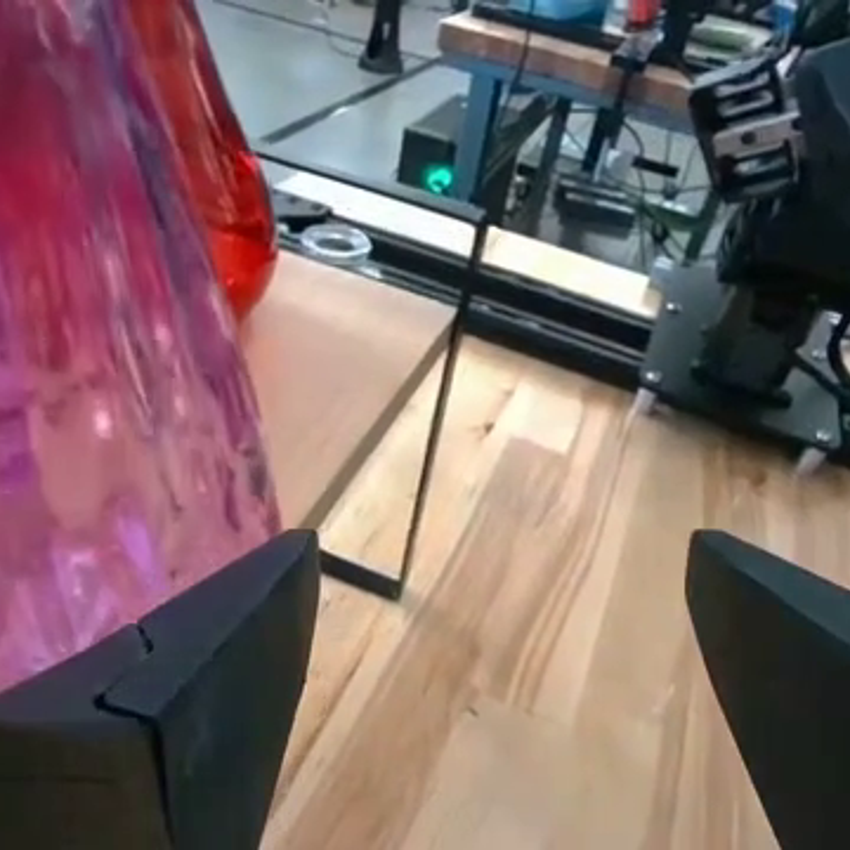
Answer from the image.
tool tip to the red vase near (216, 173) along axis:
0.106m.
lateral and vertical end effector move to the red vase near (216, 173):
0.068m left, 0.051m up.
